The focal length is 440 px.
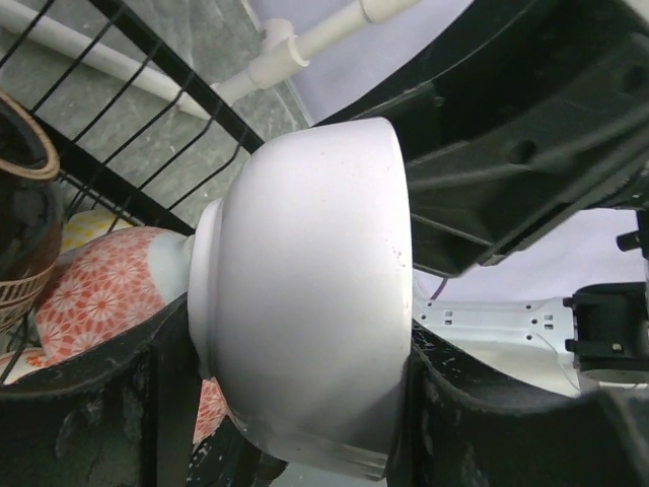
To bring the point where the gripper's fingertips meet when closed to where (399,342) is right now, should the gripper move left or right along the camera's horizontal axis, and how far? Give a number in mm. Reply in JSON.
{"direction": "right", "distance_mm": 27}

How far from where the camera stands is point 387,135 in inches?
4.32

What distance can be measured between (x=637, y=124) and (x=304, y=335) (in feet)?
0.37

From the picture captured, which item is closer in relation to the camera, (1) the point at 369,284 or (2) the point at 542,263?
(1) the point at 369,284

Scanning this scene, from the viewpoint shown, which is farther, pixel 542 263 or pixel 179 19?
pixel 542 263

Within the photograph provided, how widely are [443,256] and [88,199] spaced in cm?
36.5

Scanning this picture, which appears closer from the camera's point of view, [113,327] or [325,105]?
[113,327]

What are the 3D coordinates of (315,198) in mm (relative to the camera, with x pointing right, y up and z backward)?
(-2, 10, -101)

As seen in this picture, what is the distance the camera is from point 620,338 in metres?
0.44

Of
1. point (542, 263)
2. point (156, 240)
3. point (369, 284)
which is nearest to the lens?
point (369, 284)

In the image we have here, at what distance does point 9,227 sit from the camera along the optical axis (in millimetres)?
137

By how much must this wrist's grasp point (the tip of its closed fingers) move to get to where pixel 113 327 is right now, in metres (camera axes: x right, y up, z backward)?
(-0.073, -0.015, -0.022)

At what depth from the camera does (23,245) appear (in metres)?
0.14

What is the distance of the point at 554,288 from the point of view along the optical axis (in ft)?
2.52

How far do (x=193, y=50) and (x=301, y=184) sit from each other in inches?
21.64

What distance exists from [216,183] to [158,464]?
1.650ft

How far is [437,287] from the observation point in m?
0.87

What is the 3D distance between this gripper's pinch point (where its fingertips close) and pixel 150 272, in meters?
0.07

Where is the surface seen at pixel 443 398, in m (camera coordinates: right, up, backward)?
(0.018, -0.023, -0.067)

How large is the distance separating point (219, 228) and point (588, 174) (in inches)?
4.60

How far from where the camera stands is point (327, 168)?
0.10 m

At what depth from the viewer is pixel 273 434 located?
0.341 feet

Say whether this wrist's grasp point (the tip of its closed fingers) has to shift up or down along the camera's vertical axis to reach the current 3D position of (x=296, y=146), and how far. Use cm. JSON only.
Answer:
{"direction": "up", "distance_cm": 4.3}

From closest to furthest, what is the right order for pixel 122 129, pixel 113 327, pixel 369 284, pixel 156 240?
pixel 369 284, pixel 113 327, pixel 156 240, pixel 122 129

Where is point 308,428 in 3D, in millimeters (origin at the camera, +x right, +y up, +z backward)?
(-4, -42, -99)

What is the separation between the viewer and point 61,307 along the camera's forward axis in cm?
17.5

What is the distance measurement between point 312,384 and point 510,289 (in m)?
0.79
